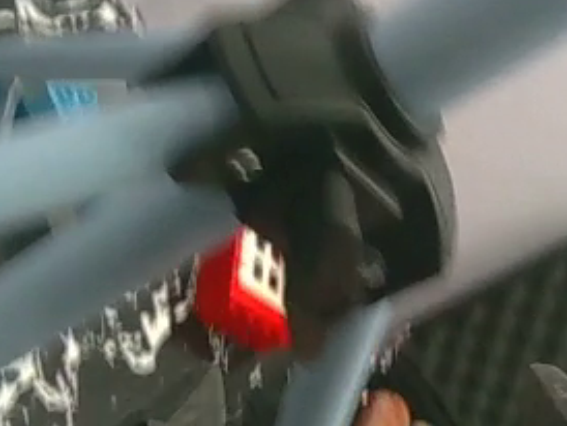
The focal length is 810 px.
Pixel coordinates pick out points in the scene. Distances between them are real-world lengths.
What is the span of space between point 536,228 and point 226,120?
19.53 inches

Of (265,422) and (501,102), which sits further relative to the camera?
(501,102)

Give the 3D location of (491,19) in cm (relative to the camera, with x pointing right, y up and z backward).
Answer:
(3.1, 2.9, -12.0)

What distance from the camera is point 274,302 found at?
0.52 m

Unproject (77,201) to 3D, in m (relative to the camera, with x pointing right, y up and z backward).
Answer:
(-0.029, 0.001, -0.119)

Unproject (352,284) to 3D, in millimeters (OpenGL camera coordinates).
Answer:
(10, -11, -119)

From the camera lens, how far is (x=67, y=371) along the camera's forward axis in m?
0.41

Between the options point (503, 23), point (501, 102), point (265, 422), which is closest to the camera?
point (503, 23)

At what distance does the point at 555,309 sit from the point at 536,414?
18.49 inches

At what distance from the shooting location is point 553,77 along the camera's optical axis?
1.756 feet

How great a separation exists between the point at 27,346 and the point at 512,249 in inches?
18.20

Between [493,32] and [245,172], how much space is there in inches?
1.66

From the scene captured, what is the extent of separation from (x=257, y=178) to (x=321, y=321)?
2.4 centimetres

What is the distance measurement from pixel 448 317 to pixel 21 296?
0.45m

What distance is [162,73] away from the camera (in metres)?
0.12

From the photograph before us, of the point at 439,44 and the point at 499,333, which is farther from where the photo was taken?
the point at 499,333

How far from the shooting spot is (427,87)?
12.6cm

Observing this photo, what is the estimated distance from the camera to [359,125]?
0.392ft

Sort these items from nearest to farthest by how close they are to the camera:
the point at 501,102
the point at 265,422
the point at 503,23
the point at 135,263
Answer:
the point at 503,23, the point at 135,263, the point at 265,422, the point at 501,102

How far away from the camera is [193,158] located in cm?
11.8

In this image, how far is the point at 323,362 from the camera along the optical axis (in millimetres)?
154

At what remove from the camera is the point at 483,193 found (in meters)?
0.58
